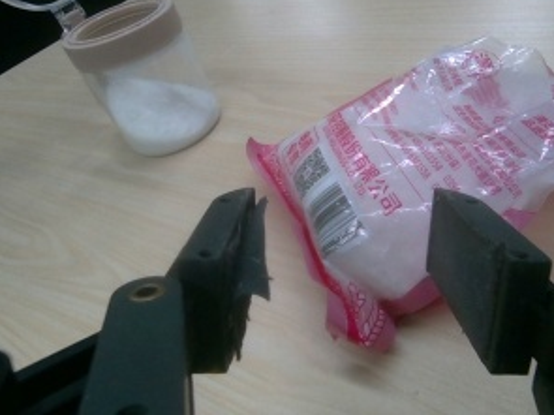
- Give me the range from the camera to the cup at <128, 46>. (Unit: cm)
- Looks like 25.5 cm.
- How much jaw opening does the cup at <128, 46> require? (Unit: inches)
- I'd estimate 2.9 in.
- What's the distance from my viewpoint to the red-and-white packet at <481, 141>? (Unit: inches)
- I'd say 6.1 in.
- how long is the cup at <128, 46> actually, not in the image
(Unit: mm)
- 113 mm or so.
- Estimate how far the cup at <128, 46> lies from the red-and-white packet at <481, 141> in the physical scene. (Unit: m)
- Close to 0.216 m.
